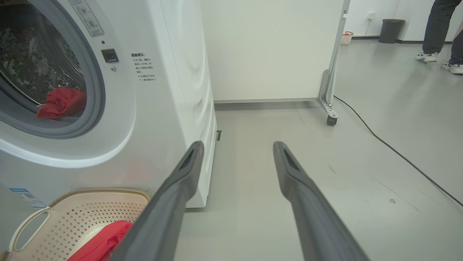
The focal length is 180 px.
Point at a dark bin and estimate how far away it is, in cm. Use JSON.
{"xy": [390, 30], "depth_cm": 253.5}
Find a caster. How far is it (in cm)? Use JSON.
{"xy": [331, 120], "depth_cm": 84.7}
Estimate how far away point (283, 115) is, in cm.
99.1
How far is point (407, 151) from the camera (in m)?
0.690
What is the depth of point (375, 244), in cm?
43.7
